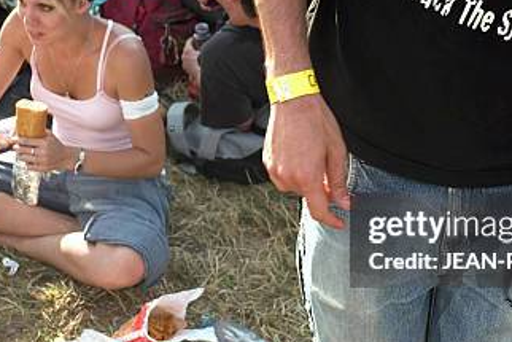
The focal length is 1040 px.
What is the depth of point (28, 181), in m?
3.551
